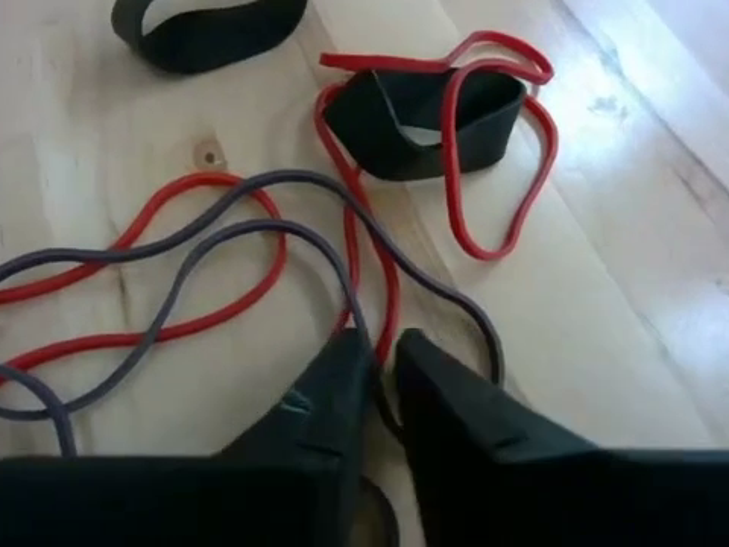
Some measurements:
Q: Point <643, 424> — depth (centimeters)?
A: 11.8 centimeters
Q: What distance separates point <571, 164> from the camera (centimeters)?
A: 15.0 centimeters
Q: Estimate depth: point <269, 218>. (Unit: centimeters)
A: 12.0 centimeters
Q: distance from camera to point <224, 344> (centimeters)?
A: 10.6 centimeters
Q: Checking: how far is point <643, 424> from point <269, 218> (centimeters)?
A: 10.1 centimeters
